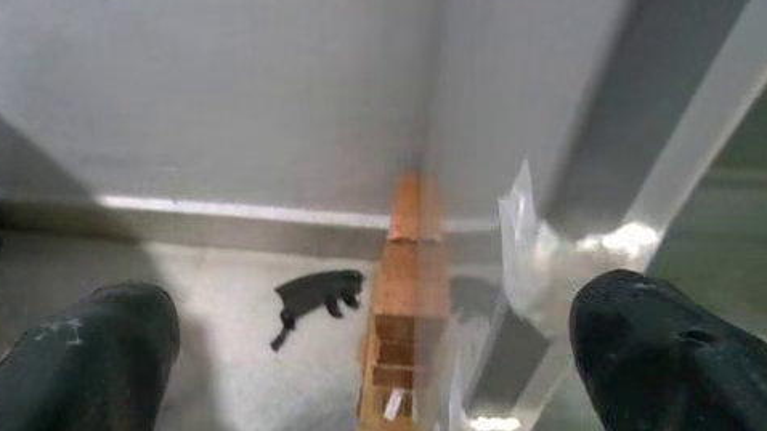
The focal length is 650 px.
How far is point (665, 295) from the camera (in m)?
0.09
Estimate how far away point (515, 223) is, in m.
0.18
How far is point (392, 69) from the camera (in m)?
0.67
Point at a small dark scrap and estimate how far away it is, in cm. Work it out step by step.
Location: (320, 289)
Edges: (279, 318), (361, 274)
Size in pixels = √((361 - 279)² + (318 - 274)²) = 93 px
Real size ≈ 13.0 cm
Distance from the camera = focal length · real size / size in pixels = 650 · 13.0 / 93 = 90.9 cm
